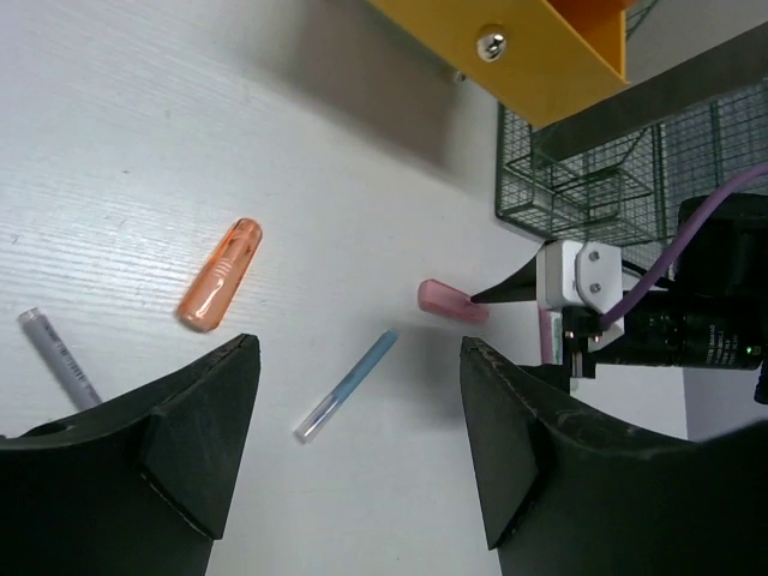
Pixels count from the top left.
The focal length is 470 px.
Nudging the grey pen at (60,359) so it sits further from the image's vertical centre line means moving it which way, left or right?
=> Left
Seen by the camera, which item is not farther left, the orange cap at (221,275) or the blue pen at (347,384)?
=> The blue pen
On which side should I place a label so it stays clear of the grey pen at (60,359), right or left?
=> Right
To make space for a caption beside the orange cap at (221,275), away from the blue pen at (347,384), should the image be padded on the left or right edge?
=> Left
